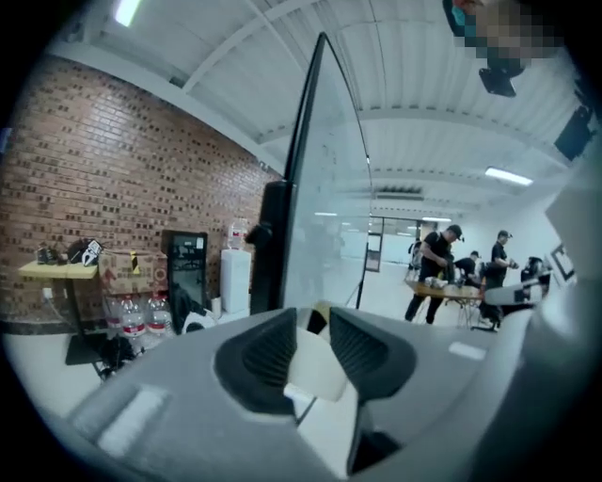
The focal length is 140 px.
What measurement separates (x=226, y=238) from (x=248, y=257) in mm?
423

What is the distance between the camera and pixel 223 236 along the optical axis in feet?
5.630

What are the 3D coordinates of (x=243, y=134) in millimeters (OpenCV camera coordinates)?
(-864, -1509, 1659)

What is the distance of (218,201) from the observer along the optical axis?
1587 millimetres

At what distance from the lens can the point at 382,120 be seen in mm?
1192

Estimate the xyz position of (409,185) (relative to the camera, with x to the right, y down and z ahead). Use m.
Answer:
(2.493, -1.267, 2.766)

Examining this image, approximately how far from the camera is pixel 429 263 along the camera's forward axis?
131.3 cm

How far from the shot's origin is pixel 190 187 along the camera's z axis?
124.6 centimetres

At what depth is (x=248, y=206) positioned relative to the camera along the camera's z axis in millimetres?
2020

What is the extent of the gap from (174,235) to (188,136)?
109.3 cm

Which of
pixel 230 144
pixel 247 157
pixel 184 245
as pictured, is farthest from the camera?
pixel 247 157

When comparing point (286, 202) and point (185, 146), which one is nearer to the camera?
point (286, 202)

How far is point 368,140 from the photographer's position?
1.773 m

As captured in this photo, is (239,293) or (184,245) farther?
(239,293)

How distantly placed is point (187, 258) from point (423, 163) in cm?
360.1

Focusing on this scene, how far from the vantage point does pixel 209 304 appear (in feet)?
4.606

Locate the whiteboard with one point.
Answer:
(324,217)

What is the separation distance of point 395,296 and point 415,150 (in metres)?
2.854
